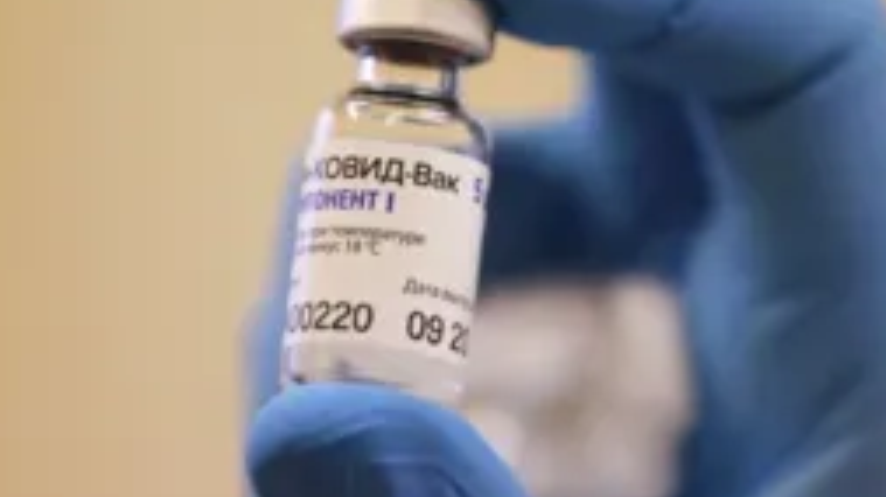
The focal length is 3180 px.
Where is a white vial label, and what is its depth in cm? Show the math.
Location: (386, 250)
Edge pixels: (372, 344), (404, 145)
Size in the image = √((404 − 372)² + (344 − 145)²) = 202 px
True size ≈ 1.7 cm
Depth = focal length × true size ÷ size in the image = 3180 × 1.7 ÷ 202 = 26.8 cm
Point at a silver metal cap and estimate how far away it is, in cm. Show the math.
Location: (414, 15)
Edge pixels: (344, 1), (492, 29)
Size in the image = √((492 − 344)² + (29 − 1)²) = 151 px
True size ≈ 1.3 cm
Depth = focal length × true size ÷ size in the image = 3180 × 1.3 ÷ 151 = 27.4 cm
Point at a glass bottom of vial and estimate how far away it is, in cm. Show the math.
Location: (376, 369)
Edge pixels: (285, 358), (464, 383)
Size in the image = √((464 − 285)² + (383 − 358)²) = 181 px
True size ≈ 1.6 cm
Depth = focal length × true size ÷ size in the image = 3180 × 1.6 ÷ 181 = 28.1 cm
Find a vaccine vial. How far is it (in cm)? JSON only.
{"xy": [393, 197], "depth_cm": 27.4}
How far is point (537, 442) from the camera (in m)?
0.33
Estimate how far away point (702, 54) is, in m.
0.30
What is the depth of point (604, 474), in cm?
33.0
